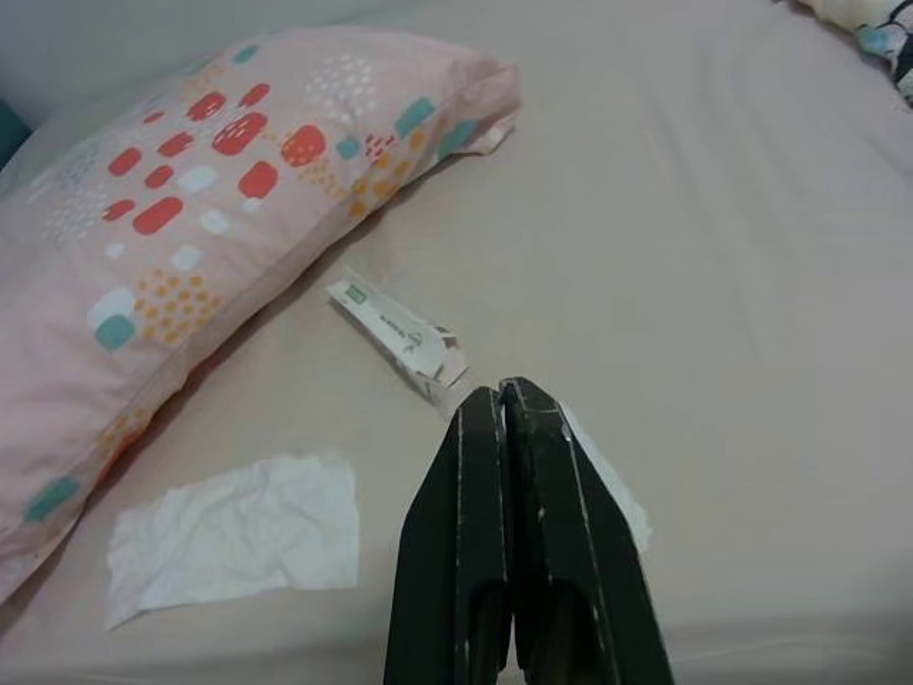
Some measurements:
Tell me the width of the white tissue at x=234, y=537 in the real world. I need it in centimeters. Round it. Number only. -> 9
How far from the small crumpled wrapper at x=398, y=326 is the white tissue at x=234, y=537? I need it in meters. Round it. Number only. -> 0.19
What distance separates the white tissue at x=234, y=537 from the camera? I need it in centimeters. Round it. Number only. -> 40
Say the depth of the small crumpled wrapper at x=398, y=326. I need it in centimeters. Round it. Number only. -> 43
